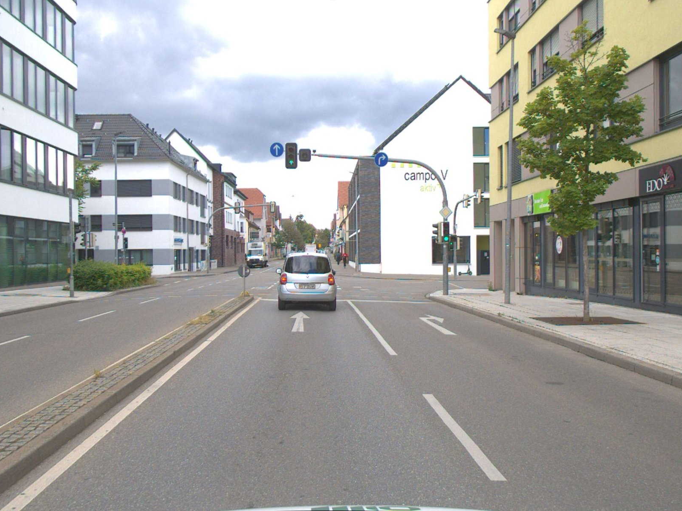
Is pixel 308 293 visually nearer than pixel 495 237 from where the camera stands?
Yes

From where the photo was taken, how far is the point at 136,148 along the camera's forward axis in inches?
2252

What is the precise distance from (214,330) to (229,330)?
1.17 ft

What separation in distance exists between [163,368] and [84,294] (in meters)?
23.1

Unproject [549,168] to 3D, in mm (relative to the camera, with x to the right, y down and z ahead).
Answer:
(4720, -1880, 15644)

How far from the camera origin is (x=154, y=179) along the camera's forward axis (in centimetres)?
5712

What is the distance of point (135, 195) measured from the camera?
187 feet

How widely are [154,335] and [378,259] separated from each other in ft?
152

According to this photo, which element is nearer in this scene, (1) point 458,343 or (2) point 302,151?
(1) point 458,343

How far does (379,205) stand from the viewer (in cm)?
5882

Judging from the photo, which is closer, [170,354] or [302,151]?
[170,354]

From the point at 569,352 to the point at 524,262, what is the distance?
1853 cm

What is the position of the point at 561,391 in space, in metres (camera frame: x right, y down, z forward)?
(2.52, 1.49, 7.92)

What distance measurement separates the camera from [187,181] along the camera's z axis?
211 feet

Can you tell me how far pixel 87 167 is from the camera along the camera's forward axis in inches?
2219

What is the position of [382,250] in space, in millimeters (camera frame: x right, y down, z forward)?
(3577, -395, 58622)

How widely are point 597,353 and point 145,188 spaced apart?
167 ft

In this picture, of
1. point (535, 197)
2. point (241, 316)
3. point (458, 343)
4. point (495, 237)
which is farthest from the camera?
point (495, 237)

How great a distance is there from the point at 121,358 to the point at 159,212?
48.8 meters

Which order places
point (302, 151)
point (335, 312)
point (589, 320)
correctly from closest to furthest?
1. point (589, 320)
2. point (335, 312)
3. point (302, 151)

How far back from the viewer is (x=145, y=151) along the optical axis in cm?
5706

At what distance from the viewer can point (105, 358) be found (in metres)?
10.1

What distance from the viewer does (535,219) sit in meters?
27.6
